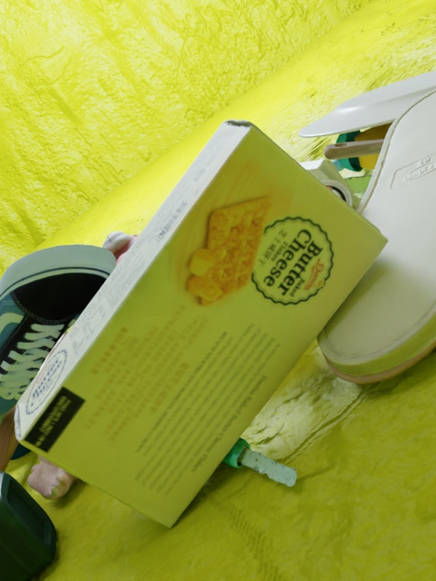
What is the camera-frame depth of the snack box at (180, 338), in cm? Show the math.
Edge pixels: (311, 174), (82, 480)
Physical size across the view ≈ 21.7 cm
Apparent size = √((311 − 82)² + (480 − 174)²) = 382 px
Focal length ≈ 740 px
Distance from the camera = focal length × physical size ÷ apparent size = 740 × 21.7 ÷ 382 = 42.0 cm
